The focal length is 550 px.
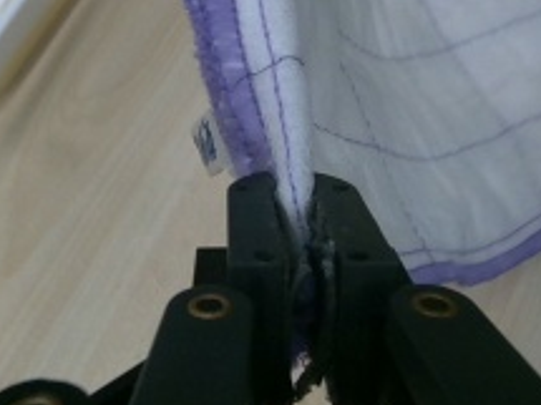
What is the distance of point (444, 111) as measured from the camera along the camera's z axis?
246 mm

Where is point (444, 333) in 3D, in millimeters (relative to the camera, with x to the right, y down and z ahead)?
(20, 15, 66)

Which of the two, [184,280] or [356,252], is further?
[184,280]

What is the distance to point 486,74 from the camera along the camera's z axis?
252 mm

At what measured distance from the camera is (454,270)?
226 mm

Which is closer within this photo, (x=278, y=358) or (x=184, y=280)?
(x=278, y=358)

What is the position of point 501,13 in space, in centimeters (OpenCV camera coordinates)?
(11.0, -9.0, 26.0)

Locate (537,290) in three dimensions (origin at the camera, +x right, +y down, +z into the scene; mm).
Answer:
(107, 35, 225)

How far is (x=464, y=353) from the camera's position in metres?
0.063

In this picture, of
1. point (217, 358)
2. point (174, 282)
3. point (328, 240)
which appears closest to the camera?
point (217, 358)

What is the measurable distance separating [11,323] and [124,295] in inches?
1.97

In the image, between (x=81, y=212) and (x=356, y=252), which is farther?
(x=81, y=212)

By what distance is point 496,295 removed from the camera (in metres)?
0.225

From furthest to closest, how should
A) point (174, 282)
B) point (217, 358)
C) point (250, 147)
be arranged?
point (174, 282)
point (250, 147)
point (217, 358)

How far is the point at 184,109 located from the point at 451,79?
0.405 feet

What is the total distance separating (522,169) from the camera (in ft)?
0.784

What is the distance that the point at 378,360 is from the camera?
3.08 inches

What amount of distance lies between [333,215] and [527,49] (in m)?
0.211

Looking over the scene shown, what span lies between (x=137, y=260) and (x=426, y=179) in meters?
0.129

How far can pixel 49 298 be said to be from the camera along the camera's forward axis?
0.232 meters

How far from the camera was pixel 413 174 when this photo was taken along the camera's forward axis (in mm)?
236

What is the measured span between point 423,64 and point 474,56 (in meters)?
0.024

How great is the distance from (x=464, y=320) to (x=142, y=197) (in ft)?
0.633
